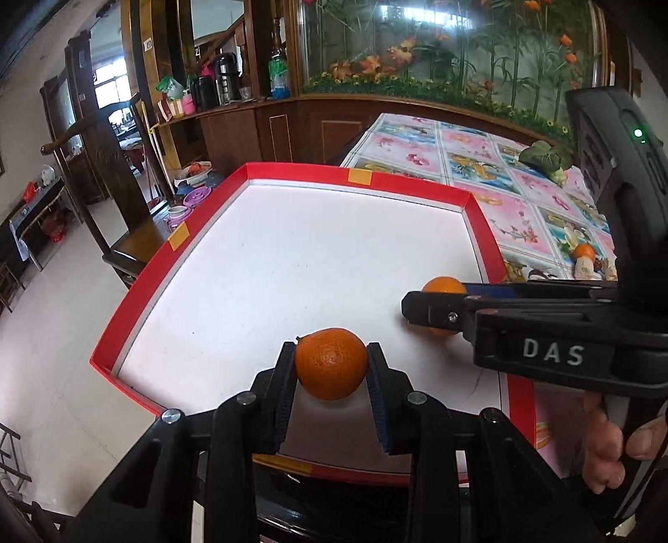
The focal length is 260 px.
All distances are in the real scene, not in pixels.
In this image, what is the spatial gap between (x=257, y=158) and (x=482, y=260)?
1460 mm

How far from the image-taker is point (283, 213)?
0.240 meters

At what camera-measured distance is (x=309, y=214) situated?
0.788ft

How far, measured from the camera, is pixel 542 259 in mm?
216

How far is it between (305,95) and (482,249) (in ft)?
4.656

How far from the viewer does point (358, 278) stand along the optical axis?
0.186 m

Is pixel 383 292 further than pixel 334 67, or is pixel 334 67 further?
pixel 334 67

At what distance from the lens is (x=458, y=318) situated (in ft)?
0.358

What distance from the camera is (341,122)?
121.4 centimetres

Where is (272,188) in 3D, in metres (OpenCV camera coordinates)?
(-0.067, -0.108, 0.276)

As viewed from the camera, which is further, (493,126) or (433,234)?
(493,126)

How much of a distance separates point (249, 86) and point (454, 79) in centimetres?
117.3

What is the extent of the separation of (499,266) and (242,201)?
255 mm

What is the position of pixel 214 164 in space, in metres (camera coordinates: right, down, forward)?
(-0.774, -0.780, 1.449)

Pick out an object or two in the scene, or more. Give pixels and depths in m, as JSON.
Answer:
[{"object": "red-rimmed tray", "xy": [476, 217], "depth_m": 0.218}, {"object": "white tray floor", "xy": [317, 267], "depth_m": 0.193}]

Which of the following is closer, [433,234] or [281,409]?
[281,409]

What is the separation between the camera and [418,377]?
137mm

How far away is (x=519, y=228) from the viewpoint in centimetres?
25.3
